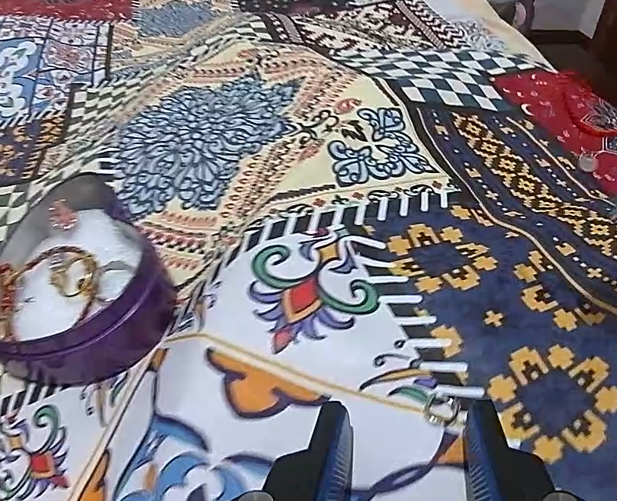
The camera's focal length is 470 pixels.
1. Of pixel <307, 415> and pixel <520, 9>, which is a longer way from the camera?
pixel <520, 9>
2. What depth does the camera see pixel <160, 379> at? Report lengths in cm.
16.7
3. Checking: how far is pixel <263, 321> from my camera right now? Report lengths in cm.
15.8
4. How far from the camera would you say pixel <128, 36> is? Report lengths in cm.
51.9
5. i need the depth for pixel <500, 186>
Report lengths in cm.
22.1
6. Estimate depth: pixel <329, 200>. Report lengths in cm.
19.9
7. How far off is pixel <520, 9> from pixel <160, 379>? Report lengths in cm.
161.8
